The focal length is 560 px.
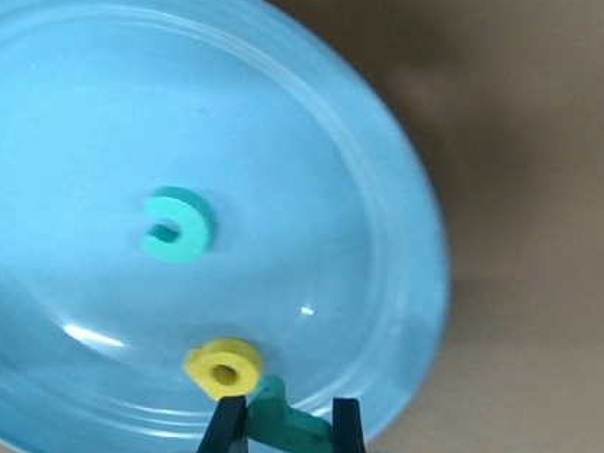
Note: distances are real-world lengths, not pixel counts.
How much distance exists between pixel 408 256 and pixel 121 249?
0.099 meters

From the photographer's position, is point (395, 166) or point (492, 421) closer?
point (395, 166)

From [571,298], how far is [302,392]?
4.08 inches

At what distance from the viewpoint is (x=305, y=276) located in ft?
0.635

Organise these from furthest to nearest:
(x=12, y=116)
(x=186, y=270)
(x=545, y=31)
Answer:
(x=186, y=270), (x=12, y=116), (x=545, y=31)

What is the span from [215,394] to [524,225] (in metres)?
0.130

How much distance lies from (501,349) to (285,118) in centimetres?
11.9

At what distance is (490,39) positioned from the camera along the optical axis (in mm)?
154

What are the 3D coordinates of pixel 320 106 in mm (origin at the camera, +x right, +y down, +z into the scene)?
(5, -34, 158)

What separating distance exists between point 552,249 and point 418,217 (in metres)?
0.058

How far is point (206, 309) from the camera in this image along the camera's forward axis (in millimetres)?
207

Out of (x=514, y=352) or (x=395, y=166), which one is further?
(x=514, y=352)

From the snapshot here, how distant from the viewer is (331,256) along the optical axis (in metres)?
0.188

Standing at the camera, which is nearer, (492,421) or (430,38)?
(430,38)

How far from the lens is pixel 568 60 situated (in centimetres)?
15.4

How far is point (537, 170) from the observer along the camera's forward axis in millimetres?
172

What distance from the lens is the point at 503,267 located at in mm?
190

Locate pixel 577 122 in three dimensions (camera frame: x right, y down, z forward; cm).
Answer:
(8.2, -3.1, 16.3)

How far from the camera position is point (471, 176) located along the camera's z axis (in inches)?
6.89

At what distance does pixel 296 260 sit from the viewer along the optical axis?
191mm

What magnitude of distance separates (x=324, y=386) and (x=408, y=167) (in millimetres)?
100

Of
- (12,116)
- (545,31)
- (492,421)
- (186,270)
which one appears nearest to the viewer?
(545,31)

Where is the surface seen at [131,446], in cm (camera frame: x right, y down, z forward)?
(-6.9, 8.9, 23.0)
